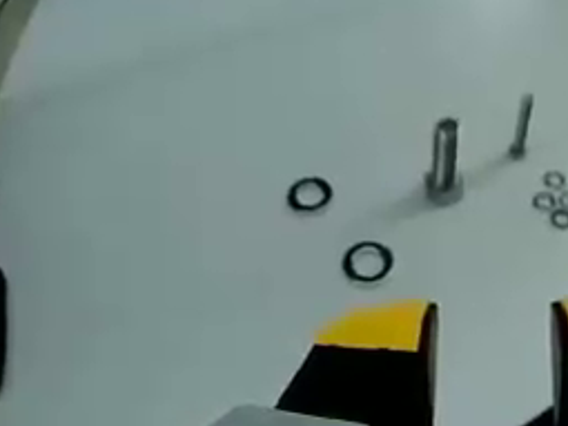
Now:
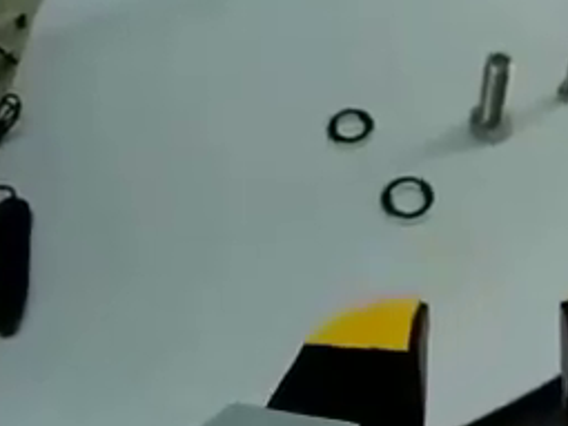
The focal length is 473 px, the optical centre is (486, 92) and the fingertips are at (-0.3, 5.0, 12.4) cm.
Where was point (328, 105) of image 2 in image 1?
[288, 175]
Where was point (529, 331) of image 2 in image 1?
[505, 376]
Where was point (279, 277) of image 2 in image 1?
[247, 342]
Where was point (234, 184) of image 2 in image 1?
[200, 252]
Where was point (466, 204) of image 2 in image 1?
[425, 265]
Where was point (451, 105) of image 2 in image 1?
[405, 170]
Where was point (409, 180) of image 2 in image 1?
[368, 245]
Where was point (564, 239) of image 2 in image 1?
[523, 293]
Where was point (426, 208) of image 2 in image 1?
[386, 272]
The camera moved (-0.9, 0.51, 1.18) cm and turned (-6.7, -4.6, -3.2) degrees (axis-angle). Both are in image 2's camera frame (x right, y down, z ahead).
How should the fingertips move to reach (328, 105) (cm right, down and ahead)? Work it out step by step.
Match in image 1: (288, 175)
Lens distortion: too large to triangulate
Depth: about 35.9 cm
Right of the camera: about -12.5 cm
Down from the camera: about 1.0 cm
Offset = (right, down, depth) - fingertips = (-12.5, 1.0, 35.9) - (-0.3, 5.0, 12.4) = (-12.2, -4.0, 23.5) cm
Between the fingers? no
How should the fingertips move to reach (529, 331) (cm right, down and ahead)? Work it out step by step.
Match in image 1: (505, 376)
Lens distortion: too large to triangulate
Depth: about 25.1 cm
Right of the camera: about 2.5 cm
Down from the camera: about 13.9 cm
Offset = (right, down, depth) - fingertips = (2.5, 13.9, 25.1) - (-0.3, 5.0, 12.4) = (2.8, 8.9, 12.7) cm
Between the fingers? no
